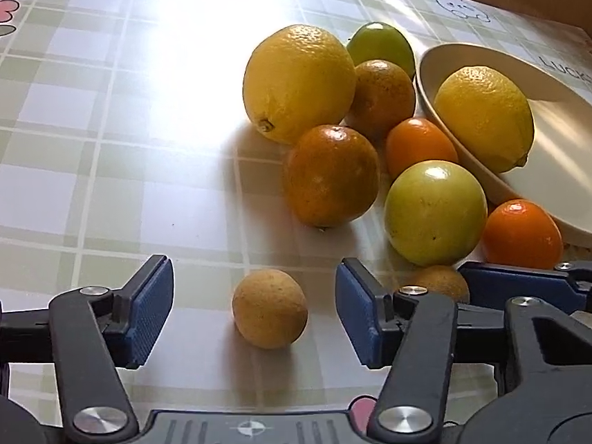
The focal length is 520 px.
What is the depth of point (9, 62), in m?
0.256
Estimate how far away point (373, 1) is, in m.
0.454
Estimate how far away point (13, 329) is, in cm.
8.8
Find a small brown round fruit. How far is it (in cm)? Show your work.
Position in the image: (270, 308)
Edge pixels: (232, 309), (308, 309)
Size in pixels = 308 − 232 = 76 px
Actual size ≈ 2.5 cm
Distance from the camera = focal length × actual size / size in pixels = 520 × 2.5 / 76 = 17.1 cm
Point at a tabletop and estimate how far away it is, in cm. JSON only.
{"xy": [0, 163], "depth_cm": 20.3}
